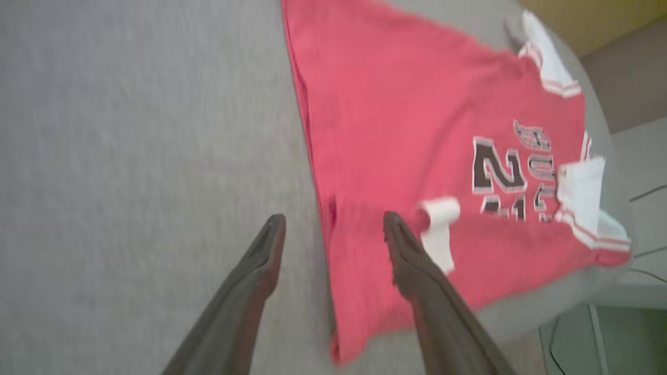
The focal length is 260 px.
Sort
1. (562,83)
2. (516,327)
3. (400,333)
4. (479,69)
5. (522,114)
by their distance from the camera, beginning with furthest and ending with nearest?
1. (562,83)
2. (522,114)
3. (479,69)
4. (516,327)
5. (400,333)

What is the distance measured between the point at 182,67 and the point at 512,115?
1.036 ft

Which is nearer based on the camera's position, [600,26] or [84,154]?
[84,154]

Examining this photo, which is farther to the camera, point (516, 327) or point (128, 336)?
point (516, 327)

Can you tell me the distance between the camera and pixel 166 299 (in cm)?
11.5

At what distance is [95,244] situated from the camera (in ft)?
0.348

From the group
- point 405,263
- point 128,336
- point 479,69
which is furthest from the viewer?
point 479,69

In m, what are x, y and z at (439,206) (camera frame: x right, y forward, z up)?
(0.075, 0.181, -0.005)

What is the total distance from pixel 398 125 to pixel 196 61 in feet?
0.459

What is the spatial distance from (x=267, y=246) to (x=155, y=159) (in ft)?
0.259

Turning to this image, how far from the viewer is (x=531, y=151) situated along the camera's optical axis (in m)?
0.277

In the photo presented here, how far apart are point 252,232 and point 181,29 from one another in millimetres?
121

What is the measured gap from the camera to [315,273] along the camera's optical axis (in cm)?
14.6

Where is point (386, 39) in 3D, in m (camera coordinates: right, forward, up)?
(0.044, 0.212, 0.135)

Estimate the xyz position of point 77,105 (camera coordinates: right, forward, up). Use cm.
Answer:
(-11.7, 11.1, 4.3)

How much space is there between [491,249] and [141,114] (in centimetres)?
26.1

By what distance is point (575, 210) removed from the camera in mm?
288

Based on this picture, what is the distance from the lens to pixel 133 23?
0.129 metres

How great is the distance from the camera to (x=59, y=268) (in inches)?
3.92

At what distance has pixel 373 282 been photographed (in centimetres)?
15.9

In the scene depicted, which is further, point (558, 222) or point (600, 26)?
point (600, 26)

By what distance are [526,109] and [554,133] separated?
0.061m

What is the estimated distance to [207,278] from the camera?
12.3 centimetres
